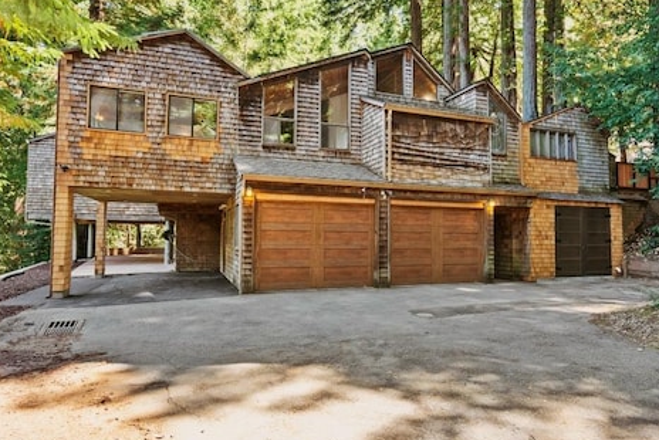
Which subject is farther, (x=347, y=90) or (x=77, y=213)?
(x=77, y=213)

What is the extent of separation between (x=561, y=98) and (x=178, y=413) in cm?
1729

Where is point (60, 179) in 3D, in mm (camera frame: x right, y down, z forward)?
(-6058, -946, 9657)

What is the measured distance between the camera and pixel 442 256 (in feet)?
37.4

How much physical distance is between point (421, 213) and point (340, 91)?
439 cm

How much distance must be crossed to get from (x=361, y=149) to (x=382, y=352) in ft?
26.5

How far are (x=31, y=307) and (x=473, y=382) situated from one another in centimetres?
836

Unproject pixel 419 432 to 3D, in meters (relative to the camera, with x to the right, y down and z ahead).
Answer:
(0.61, 1.41, 2.82)

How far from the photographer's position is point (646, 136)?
12515 mm

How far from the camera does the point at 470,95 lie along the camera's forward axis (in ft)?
41.5

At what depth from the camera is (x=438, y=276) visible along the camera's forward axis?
1134 centimetres

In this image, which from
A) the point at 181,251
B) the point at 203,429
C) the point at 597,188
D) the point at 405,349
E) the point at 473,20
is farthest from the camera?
the point at 473,20

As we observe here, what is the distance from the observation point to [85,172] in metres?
9.82

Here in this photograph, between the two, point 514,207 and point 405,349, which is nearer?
point 405,349

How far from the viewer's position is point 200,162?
10.7 m

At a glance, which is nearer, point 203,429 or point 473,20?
point 203,429

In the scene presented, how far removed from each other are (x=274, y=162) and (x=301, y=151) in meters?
0.97

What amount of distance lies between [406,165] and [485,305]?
4.55 meters

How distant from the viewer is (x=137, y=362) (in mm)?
4583

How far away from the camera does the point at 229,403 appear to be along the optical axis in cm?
341

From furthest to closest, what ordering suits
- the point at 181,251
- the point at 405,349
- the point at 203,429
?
the point at 181,251
the point at 405,349
the point at 203,429

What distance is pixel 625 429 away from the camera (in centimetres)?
279

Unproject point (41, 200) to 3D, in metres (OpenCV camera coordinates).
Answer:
(-12.31, -0.89, 18.46)
